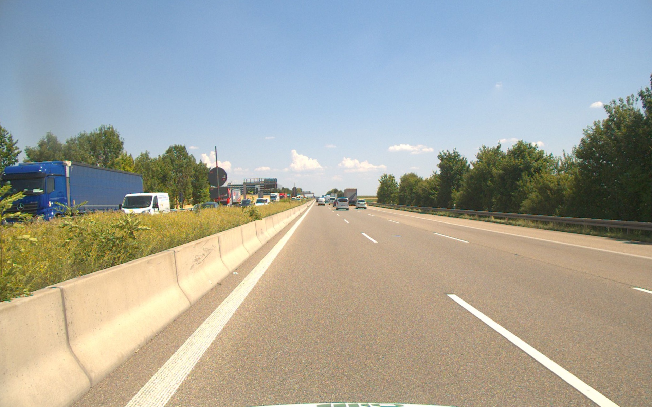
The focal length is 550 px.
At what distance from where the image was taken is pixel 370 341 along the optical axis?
6.03m

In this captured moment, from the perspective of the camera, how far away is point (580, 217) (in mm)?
29387

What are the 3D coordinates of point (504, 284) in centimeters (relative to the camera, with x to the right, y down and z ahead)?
(326, 151, 1033)

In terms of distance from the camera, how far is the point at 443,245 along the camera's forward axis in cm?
1954

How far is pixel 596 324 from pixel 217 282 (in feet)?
20.3

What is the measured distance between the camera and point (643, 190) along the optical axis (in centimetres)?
2753

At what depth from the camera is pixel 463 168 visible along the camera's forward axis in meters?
69.3

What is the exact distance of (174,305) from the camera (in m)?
7.15

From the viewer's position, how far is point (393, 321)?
23.4 feet

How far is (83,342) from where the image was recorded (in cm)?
458

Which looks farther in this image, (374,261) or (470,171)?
(470,171)

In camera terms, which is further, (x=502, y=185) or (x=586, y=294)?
(x=502, y=185)

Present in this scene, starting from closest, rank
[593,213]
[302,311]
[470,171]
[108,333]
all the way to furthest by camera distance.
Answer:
[108,333] < [302,311] < [593,213] < [470,171]

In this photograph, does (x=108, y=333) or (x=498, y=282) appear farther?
(x=498, y=282)

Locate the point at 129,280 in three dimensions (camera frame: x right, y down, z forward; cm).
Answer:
(-218, 83, 594)

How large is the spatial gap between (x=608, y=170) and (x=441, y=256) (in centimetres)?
2051

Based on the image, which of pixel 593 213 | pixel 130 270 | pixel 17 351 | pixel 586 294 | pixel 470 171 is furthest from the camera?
pixel 470 171

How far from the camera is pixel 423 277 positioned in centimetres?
1130

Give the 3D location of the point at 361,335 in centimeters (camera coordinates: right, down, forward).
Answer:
(34, 149, 631)

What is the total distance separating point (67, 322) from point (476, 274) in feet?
29.8

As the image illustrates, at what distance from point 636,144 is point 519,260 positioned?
19.2 metres

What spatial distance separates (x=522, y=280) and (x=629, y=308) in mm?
2807

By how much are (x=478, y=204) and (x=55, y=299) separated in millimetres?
55843
